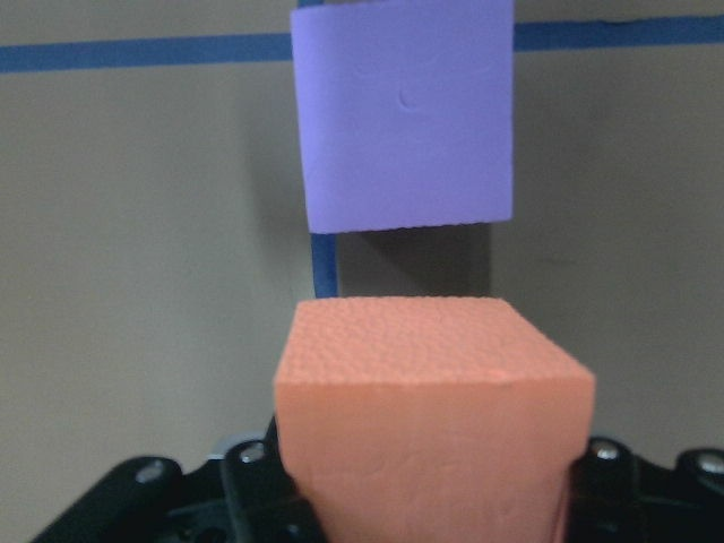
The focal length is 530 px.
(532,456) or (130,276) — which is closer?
(532,456)

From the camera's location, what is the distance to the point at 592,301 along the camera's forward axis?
0.717ft

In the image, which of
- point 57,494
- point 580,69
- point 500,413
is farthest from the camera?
point 57,494

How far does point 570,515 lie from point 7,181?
23.6 cm

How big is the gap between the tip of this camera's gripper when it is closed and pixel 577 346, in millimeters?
99

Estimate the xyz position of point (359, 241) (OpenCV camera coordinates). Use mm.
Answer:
(-5, -12, 215)

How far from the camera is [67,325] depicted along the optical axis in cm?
22.9

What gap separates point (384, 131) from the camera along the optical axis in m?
0.144

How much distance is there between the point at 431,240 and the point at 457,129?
7.5 cm

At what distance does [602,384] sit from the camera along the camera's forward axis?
227mm

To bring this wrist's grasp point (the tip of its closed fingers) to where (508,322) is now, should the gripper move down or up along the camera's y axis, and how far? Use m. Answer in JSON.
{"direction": "up", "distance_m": 0.026}

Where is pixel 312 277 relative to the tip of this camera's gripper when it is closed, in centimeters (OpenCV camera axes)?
(-3.6, -3.5, 6.0)

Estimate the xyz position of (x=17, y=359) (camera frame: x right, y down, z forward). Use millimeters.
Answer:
(-157, 40, 234)

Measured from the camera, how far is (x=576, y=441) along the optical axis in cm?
10.1

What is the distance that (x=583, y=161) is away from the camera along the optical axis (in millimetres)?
205

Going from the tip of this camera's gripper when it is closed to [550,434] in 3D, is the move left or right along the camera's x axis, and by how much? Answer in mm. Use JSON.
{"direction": "right", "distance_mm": 22}

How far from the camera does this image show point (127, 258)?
0.221m

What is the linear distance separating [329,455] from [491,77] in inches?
4.06

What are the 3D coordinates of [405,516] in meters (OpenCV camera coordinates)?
(0.007, 0.047, 0.101)

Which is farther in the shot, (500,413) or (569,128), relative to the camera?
(569,128)

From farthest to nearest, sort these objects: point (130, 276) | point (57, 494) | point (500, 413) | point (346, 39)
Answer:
point (57, 494), point (130, 276), point (346, 39), point (500, 413)

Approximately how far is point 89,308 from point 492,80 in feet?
0.617

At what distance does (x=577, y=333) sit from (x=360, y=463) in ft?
0.502

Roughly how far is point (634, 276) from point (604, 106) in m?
0.069

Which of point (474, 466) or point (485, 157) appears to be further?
point (485, 157)

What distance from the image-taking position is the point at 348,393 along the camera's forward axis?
3.69 inches

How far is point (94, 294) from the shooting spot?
0.225 metres
